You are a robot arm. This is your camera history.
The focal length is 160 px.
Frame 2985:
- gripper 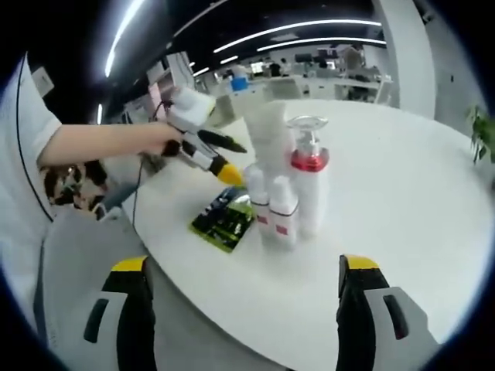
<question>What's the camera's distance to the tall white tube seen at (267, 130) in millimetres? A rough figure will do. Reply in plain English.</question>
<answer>About 177 mm from the camera.</answer>
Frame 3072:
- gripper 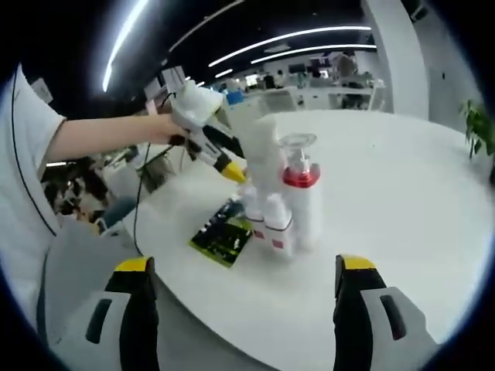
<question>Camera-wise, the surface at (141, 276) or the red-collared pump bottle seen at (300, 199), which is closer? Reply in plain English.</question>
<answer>The surface at (141, 276) is nearer.</answer>
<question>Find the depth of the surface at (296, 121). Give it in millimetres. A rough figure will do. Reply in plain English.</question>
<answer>Approximately 815 mm.</answer>
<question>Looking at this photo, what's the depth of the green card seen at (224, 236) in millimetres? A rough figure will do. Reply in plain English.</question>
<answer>302 mm.</answer>
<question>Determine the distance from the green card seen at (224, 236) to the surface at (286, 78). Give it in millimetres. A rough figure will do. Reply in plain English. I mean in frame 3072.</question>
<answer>The distance is about 4672 mm.</answer>
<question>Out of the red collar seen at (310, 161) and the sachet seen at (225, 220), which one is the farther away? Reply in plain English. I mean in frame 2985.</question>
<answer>The sachet is farther.</answer>
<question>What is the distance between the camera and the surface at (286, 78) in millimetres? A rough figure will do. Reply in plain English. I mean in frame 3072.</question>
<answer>Depth: 3637 mm.</answer>
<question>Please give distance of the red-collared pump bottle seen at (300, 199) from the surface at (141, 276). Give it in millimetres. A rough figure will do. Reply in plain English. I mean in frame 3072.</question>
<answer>Roughly 167 mm in a straight line.</answer>
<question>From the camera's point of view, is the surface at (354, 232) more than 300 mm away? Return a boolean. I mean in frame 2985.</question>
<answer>false</answer>
